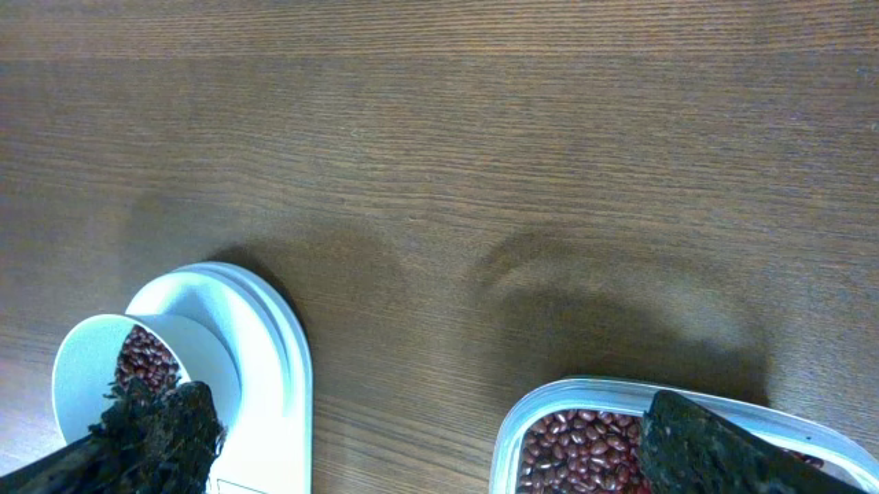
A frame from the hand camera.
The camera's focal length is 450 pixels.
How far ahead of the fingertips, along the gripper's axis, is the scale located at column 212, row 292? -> 183 millimetres in the pointing direction.
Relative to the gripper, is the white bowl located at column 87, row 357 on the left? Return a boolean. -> True
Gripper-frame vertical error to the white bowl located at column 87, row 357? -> It's 116 millimetres down in the gripper's frame.
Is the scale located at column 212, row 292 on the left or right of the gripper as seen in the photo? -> Left, no doubt.
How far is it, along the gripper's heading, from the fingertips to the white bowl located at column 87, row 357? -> I'd say 160 millimetres.
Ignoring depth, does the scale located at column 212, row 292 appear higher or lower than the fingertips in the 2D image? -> In the 2D image, the scale located at column 212, row 292 appears higher than the fingertips.
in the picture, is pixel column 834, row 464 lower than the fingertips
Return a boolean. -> True.
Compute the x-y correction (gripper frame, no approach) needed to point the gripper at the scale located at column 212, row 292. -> Go 150 millimetres left and 80 millimetres down.
